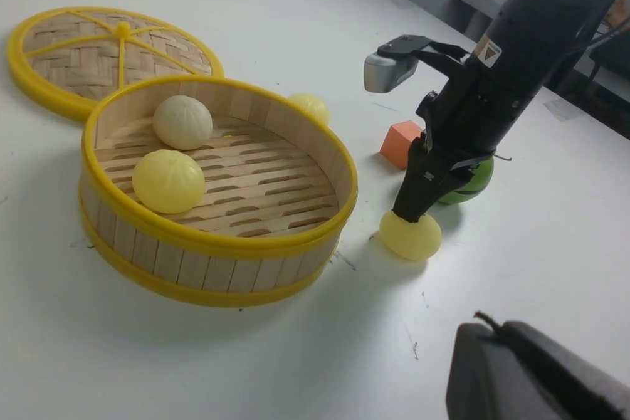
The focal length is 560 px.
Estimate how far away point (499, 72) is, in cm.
38.4
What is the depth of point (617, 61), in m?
1.20
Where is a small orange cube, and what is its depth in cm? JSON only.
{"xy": [398, 146], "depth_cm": 63.4}
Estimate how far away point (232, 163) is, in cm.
52.3
